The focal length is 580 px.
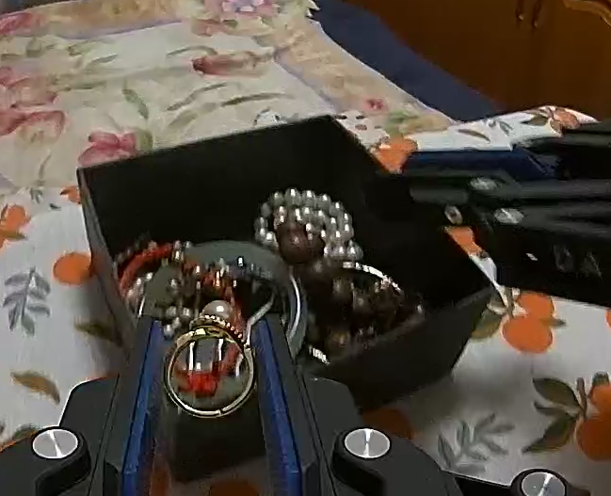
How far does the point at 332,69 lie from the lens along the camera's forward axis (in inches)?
42.82

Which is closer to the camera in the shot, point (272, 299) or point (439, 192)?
point (439, 192)

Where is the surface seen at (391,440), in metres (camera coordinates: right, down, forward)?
(0.014, 0.030, 0.086)

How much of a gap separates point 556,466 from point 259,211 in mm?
190

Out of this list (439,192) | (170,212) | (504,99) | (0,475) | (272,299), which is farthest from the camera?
(504,99)

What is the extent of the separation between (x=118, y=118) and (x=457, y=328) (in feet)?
2.623

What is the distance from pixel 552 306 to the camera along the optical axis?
28.7 centimetres

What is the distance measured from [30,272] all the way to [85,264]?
0.091ft

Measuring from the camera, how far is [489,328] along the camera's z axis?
272mm

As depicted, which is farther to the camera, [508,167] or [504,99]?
[504,99]

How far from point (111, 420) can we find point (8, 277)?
20.1 centimetres

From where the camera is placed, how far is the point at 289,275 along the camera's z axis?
0.778 feet

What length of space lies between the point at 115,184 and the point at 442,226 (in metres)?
0.143

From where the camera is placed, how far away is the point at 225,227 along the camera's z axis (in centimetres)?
29.1

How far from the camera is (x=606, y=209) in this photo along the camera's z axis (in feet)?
0.426

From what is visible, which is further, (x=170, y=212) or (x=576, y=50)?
(x=576, y=50)

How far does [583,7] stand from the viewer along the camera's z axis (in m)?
1.230

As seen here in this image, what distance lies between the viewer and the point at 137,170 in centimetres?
24.7

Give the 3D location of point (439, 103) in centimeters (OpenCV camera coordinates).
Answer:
(25.0, -25.8, 102.2)

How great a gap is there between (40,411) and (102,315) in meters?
0.056

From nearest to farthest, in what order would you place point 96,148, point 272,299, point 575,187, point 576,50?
point 575,187, point 272,299, point 96,148, point 576,50

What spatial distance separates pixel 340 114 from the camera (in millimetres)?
952

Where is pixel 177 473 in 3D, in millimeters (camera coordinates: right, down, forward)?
(-43, 82, 194)
